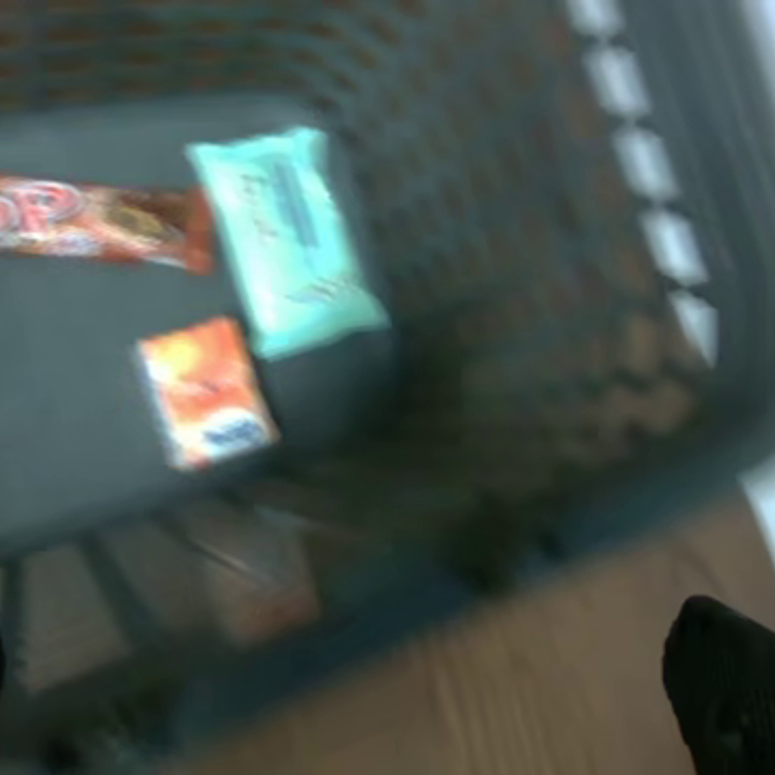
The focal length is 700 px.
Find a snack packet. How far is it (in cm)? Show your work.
Location: (291, 257)
Opposite edges: (254, 138), (324, 344)
Apparent span = sqrt((324 - 254)^2 + (344 - 138)^2) = 218 px
Actual span: about 13.6 cm
Depth = focal length * actual span / apparent span = 700 * 13.6 / 218 = 43.7 cm
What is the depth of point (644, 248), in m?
0.282
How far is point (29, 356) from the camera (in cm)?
37.1
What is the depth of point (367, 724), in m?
0.440
